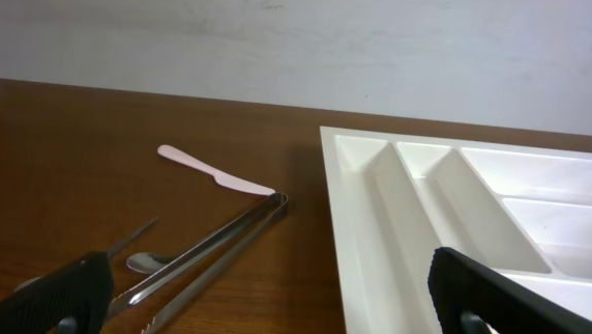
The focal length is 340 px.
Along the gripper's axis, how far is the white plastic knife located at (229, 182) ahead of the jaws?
277 millimeters

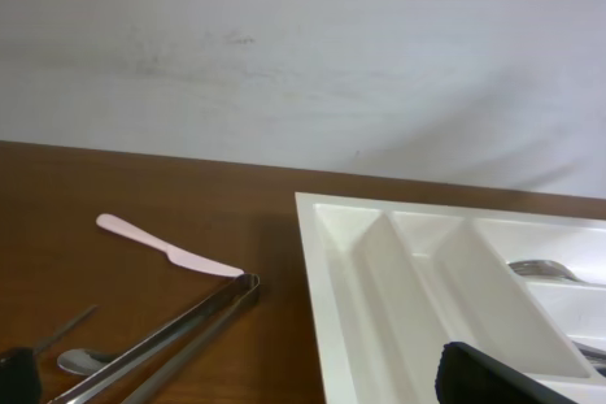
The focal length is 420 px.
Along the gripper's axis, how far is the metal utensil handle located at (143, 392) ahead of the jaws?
126 millimeters

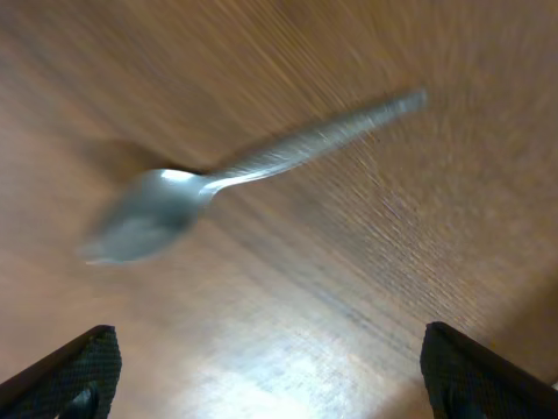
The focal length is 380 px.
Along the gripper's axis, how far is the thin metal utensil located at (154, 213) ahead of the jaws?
63 millimeters

